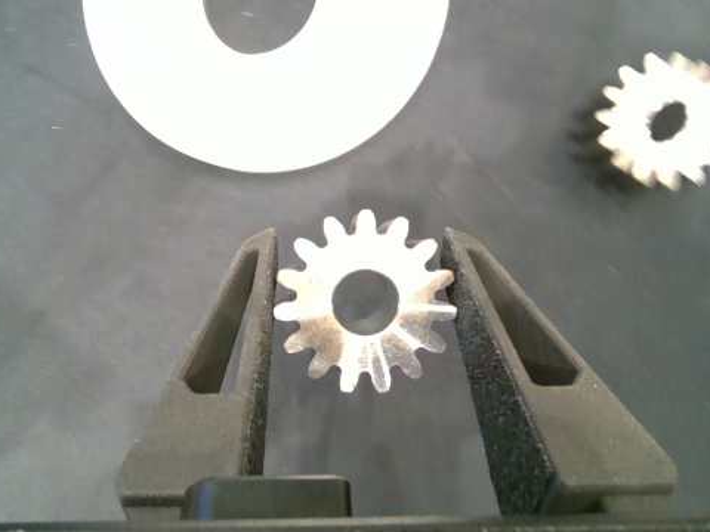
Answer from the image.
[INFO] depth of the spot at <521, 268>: 19.3 centimetres
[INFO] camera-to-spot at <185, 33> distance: 18.1 centimetres
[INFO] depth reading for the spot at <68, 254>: 20.0 centimetres
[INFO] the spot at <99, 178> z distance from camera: 19.5 centimetres
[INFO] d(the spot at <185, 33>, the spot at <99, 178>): 7.0 centimetres
